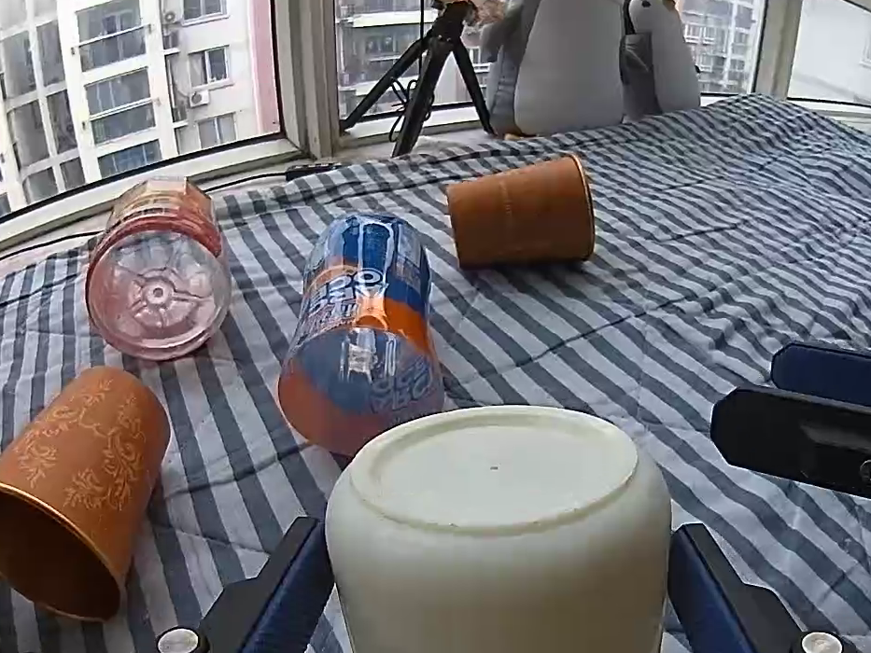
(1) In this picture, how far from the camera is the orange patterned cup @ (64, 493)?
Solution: approximately 14.1 cm
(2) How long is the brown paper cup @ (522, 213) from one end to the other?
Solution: approximately 8.6 cm
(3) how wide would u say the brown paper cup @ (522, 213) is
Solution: approximately 6.1 cm
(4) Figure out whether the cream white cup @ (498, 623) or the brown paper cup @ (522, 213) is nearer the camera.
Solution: the cream white cup
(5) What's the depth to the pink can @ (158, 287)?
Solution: approximately 26.5 cm
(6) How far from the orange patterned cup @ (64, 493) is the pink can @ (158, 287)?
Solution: approximately 15.6 cm
